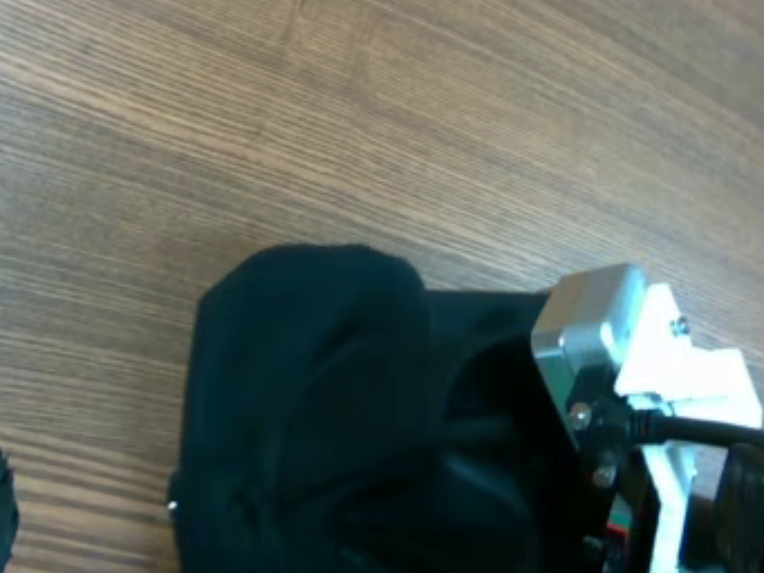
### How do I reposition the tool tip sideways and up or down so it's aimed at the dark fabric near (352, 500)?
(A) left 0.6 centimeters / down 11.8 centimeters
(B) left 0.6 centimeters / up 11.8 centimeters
A

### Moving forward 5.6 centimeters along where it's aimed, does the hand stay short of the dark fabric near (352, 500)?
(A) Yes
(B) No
A

